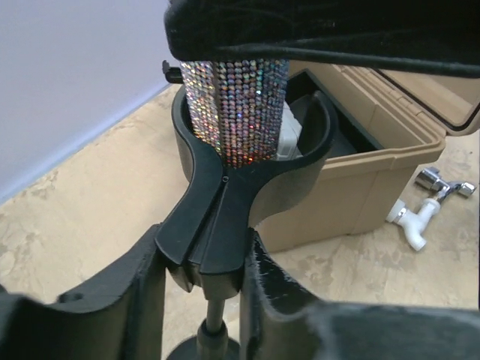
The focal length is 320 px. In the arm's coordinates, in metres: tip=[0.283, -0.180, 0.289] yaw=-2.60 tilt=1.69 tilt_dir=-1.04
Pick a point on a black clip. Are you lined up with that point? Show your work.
Black clip: pixel (234, 196)
Where the gripper would land, going straight down: (205, 235)
Offset right in the picture ≈ 0.014 m
Offset up in the picture ≈ -0.004 m
Picture right, in the arm's axes = (cos(yaw), sin(yaw)) = (cos(-2.60), sin(-2.60)) = (-0.857, -0.516)
Picture up, in the arm's axes = (-sin(yaw), cos(yaw)) = (0.516, -0.857)
Move = offset right × picture right + offset up × picture up = 0.014 × (-0.857, -0.516) + (-0.004) × (0.516, -0.857) = (-0.014, -0.004) m
Goal = tip + move = (0.283, -0.180) + (-0.014, -0.004) = (0.269, -0.184) m
Distance to move = √((-0.014)² + (-0.004)²) = 0.015 m
Lined up (within 0.02 m)? 0.015 < 0.02, so yes
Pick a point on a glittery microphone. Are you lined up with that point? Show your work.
Glittery microphone: pixel (236, 90)
Where the gripper would land, going straight down: (205, 235)
Offset right in the picture ≈ 0.017 m
Offset up in the picture ≈ 0.007 m
Picture right, in the arm's axes = (cos(yaw), sin(yaw)) = (cos(-2.60), sin(-2.60)) = (-0.857, -0.516)
Picture up, in the arm's axes = (-sin(yaw), cos(yaw)) = (0.516, -0.857)
Move = offset right × picture right + offset up × picture up = 0.017 × (-0.857, -0.516) + 0.007 × (0.516, -0.857) = (-0.011, -0.015) m
Goal = tip + move = (0.283, -0.180) + (-0.011, -0.015) = (0.272, -0.195) m
Distance to move = √((-0.011)² + (-0.015)²) = 0.019 m
Lined up (within 0.02 m)? 0.019 < 0.02, so yes
